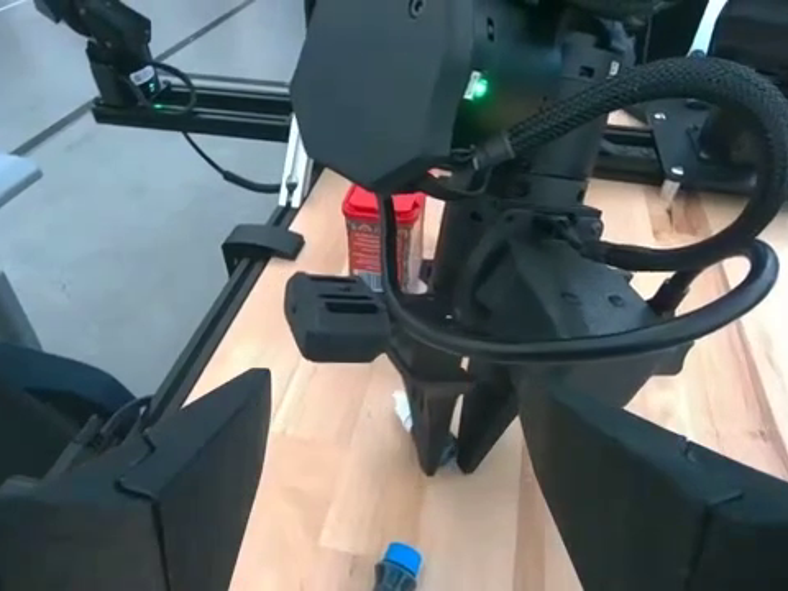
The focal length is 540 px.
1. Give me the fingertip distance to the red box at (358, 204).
227 mm
